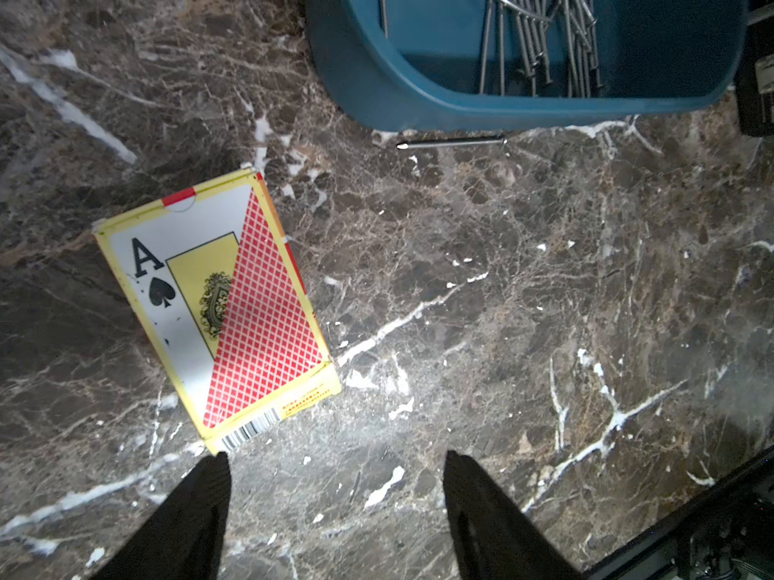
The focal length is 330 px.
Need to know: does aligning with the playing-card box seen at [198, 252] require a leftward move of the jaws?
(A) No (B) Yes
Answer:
(B)
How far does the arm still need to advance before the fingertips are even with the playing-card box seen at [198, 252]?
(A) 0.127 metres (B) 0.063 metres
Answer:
(B)
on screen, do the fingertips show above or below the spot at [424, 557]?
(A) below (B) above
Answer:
(B)
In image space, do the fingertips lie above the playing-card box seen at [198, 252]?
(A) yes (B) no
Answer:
(B)
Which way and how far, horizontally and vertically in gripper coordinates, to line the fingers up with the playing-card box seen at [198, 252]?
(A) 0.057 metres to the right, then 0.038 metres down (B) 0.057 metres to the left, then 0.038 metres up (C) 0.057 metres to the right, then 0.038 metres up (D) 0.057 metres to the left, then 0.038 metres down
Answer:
(B)
